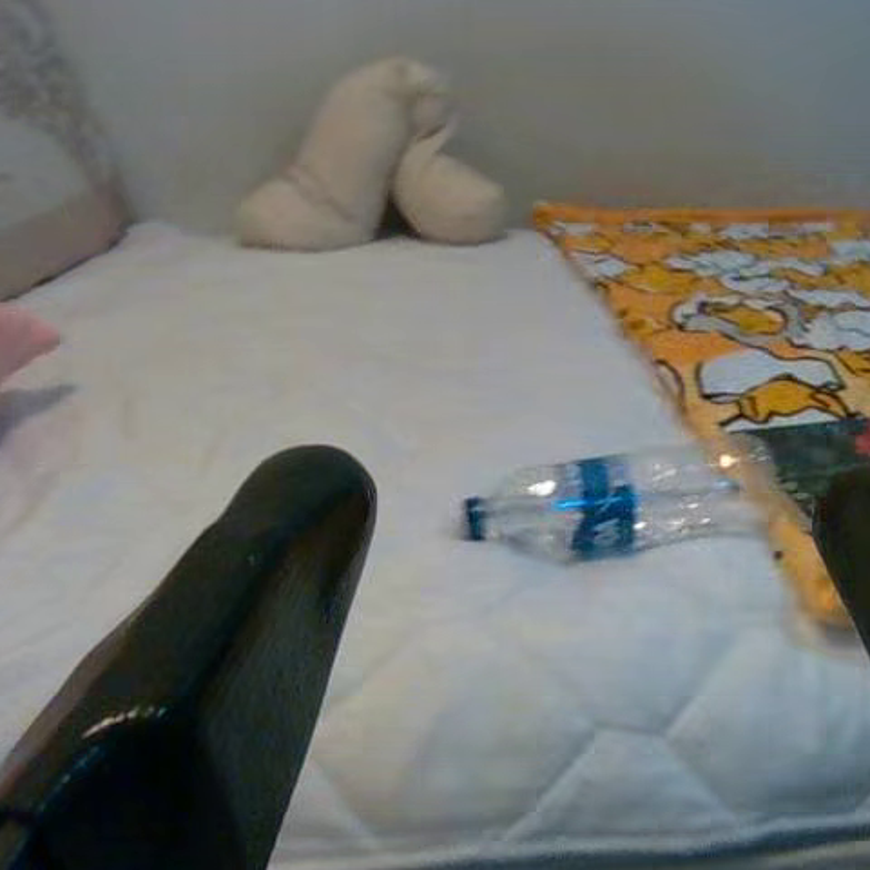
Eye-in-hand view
Prompt: Would you mind estimating how wide the bottle is?
Response: 6.4 cm.

Prompt: How far is the pink pillow at (2, 339) from me, looking through this camera?
Response: 57.9 cm.

Prompt: Depth estimate for the bottle, please.
Response: 46.6 cm.

